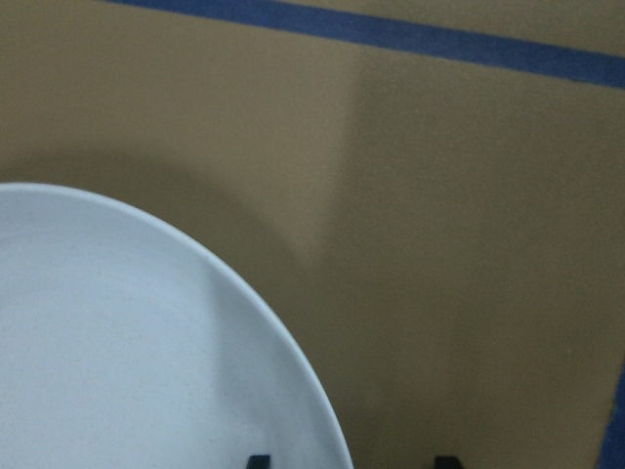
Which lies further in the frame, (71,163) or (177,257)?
(71,163)

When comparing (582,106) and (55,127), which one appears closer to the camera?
(582,106)

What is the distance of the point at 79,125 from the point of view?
17.1 centimetres

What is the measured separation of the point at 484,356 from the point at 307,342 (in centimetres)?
6.1

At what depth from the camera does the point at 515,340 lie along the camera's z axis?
15.3cm

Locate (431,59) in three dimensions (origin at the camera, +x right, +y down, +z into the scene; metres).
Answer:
(0.040, -0.059, 0.152)

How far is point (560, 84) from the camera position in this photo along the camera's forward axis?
0.15 metres

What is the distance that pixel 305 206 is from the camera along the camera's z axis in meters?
0.16

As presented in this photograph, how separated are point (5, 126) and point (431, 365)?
18.5 centimetres

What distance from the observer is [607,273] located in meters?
0.15

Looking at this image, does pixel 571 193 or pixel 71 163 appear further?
pixel 71 163

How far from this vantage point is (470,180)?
152 mm

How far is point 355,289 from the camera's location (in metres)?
0.16

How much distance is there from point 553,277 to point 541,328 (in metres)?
0.02

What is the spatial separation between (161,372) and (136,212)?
61 millimetres

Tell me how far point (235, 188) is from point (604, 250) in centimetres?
12.7

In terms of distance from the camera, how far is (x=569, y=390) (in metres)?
0.15

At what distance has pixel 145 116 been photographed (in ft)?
0.55

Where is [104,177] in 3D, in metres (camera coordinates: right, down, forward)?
(-0.079, -0.021, 0.171)

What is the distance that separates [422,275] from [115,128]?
0.409 feet

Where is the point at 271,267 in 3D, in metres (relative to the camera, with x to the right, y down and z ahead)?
(-0.015, 0.012, 0.163)
